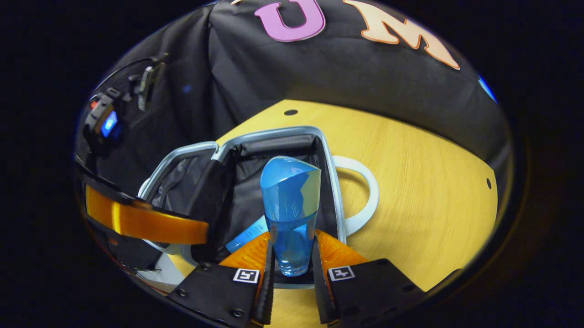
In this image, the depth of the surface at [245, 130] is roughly 523 mm.
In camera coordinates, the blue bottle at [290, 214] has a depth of 82 mm.
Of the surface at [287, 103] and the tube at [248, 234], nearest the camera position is the tube at [248, 234].
